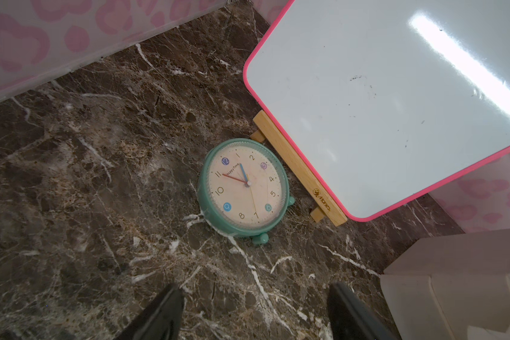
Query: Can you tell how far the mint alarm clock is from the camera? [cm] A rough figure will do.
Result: 27 centimeters
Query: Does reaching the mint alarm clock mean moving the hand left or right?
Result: Left
